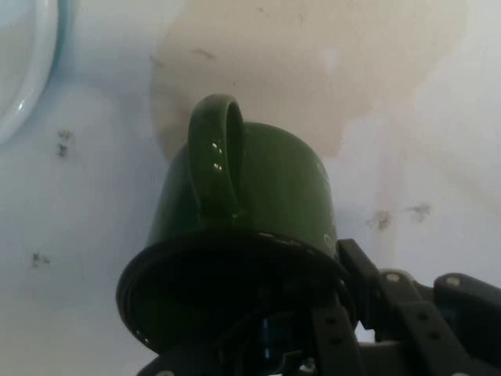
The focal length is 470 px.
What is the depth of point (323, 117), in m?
0.245
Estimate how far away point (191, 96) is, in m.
0.245
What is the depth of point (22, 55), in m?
0.240
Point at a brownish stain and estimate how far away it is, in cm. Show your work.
Position in the image: (312, 70)
Edge pixels: (153, 79), (425, 79)
Span in the image = 425 - 153 = 272 px
Real span ≈ 13.7 cm
Depth = focal length · real span / span in the image = 470 · 13.7 / 272 = 23.7 cm
